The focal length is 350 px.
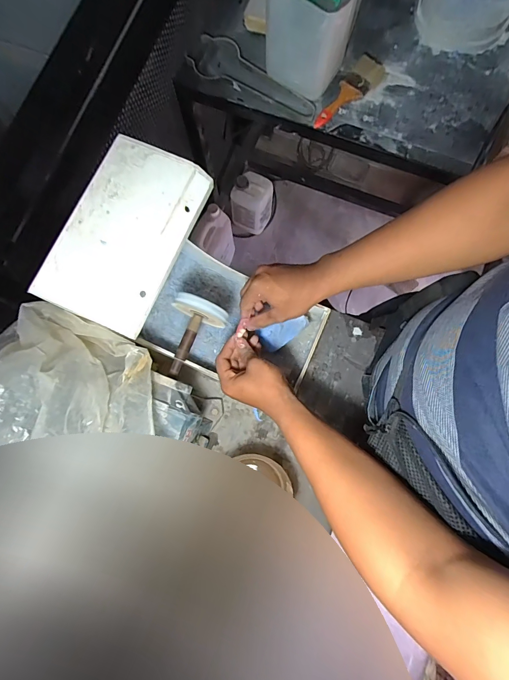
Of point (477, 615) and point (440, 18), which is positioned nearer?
point (477, 615)

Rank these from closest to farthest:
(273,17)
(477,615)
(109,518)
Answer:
1. (477,615)
2. (109,518)
3. (273,17)

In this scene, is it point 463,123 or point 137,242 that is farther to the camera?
point 463,123

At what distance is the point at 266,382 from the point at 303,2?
0.64 meters

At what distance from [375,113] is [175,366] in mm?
688

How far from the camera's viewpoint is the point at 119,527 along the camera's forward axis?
0.39 meters

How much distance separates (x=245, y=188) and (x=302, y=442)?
3.562ft

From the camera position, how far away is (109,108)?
95.6 centimetres

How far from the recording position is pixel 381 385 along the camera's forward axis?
498mm

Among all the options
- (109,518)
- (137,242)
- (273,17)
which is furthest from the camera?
(273,17)

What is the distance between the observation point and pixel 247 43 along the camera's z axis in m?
0.79

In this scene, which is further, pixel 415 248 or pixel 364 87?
pixel 364 87

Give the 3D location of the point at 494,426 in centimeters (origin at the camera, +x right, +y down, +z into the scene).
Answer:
(19.3, 6.9, 28.4)

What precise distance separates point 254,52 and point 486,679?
101.9cm

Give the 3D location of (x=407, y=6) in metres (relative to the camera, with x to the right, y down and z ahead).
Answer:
(0.349, -0.759, 0.807)

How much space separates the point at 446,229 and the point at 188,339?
1.203 feet

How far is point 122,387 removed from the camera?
0.48 meters

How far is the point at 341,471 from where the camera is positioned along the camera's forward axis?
0.39 m

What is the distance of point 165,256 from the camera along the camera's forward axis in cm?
35.8

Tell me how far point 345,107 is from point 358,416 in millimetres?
643

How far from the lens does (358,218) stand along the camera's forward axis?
1.44 metres

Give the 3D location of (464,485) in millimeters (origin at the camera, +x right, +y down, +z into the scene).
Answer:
(188, 131, 318)

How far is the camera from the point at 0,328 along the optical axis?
0.58 m
